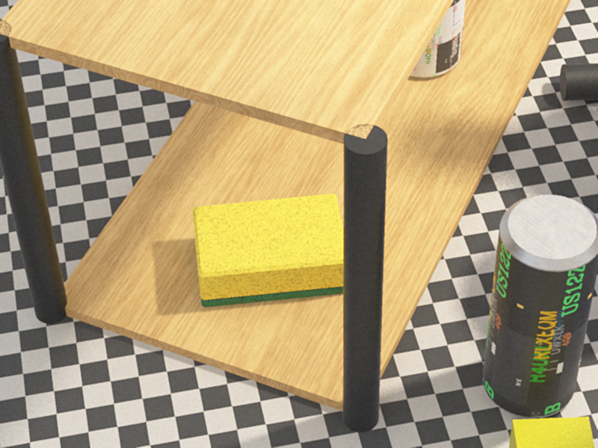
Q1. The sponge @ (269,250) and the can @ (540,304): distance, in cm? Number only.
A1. 18.5

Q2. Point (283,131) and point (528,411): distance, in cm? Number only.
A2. 27.1

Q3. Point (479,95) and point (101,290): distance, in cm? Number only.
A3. 29.7

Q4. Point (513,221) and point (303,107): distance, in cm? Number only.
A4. 13.6

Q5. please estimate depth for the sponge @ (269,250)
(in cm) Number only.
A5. 89.2

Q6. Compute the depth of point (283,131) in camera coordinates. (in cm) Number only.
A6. 100.6

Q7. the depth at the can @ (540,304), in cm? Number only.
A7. 77.5

